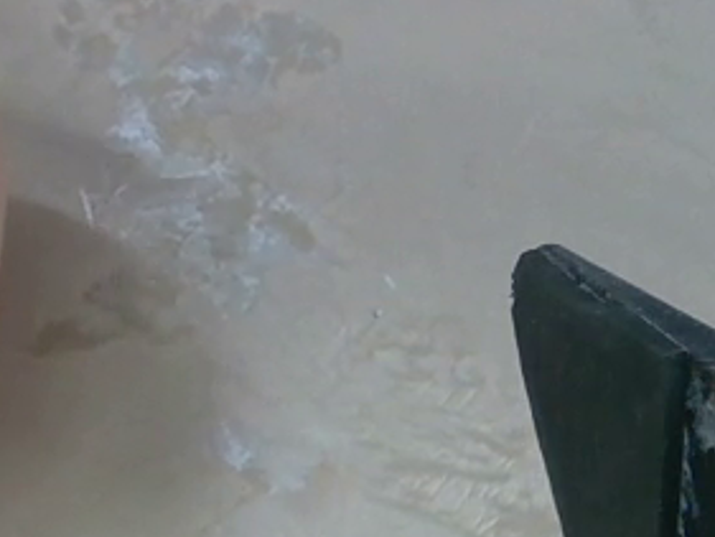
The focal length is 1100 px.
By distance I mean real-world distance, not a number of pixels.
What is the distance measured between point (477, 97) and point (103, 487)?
0.666ft

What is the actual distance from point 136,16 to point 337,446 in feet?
0.658

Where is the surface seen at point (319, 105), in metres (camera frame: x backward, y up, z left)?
(-0.437, 0.065, 0.016)

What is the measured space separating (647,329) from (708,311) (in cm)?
29.9

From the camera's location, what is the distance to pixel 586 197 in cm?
41.6

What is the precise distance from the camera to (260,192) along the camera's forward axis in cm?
42.9

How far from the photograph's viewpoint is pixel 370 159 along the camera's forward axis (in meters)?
0.429

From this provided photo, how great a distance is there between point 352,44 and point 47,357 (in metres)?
0.174

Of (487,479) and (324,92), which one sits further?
(324,92)

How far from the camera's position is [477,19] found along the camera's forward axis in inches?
17.41

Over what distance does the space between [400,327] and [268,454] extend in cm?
6.6

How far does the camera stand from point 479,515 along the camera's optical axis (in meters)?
0.386

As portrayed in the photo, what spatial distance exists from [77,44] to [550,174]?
0.668 ft

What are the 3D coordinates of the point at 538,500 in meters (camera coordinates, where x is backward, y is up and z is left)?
(-0.386, -0.075, -0.058)

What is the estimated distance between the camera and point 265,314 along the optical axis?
1.356 feet

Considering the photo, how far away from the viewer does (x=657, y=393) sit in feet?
0.361

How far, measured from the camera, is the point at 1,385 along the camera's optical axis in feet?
1.358

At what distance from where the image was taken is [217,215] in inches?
16.82

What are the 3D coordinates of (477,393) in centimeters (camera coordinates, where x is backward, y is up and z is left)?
(-39.8, -4.2, -3.9)
